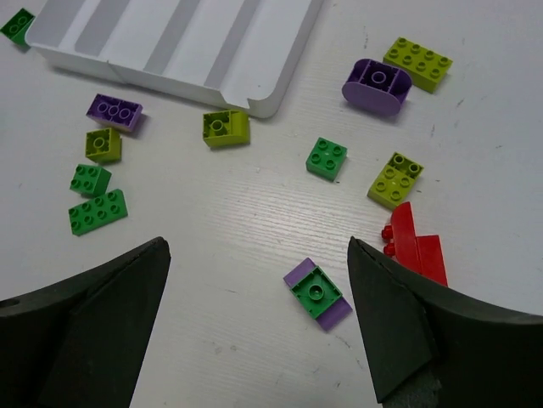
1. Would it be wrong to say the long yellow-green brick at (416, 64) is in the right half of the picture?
No.
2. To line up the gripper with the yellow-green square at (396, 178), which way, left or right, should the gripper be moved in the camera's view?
Right.
